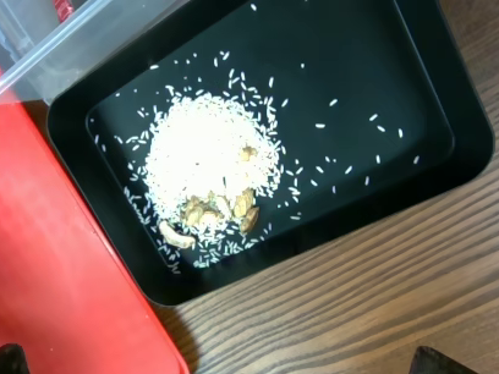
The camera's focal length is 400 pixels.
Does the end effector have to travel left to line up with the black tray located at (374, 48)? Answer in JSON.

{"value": false}

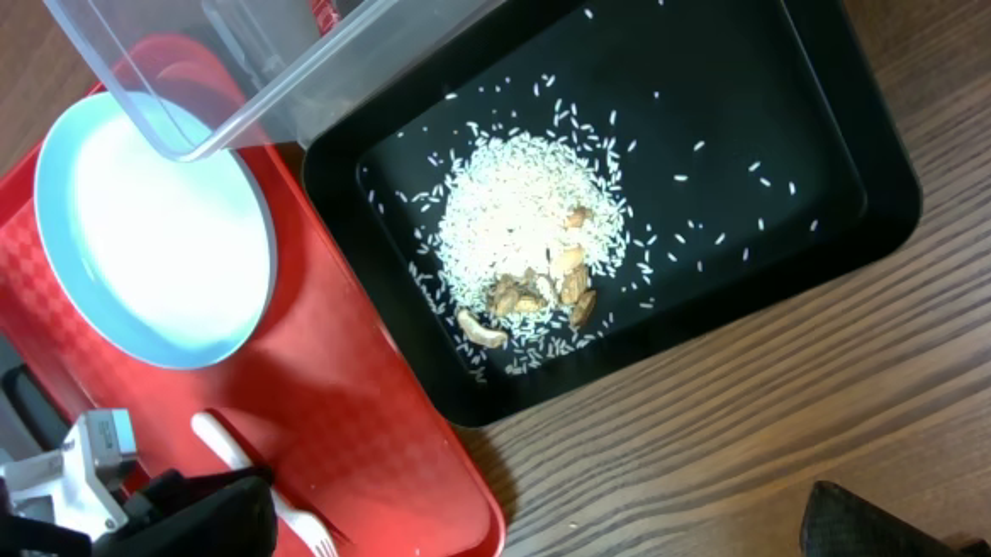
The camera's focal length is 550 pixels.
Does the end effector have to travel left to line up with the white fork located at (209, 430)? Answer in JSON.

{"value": true}

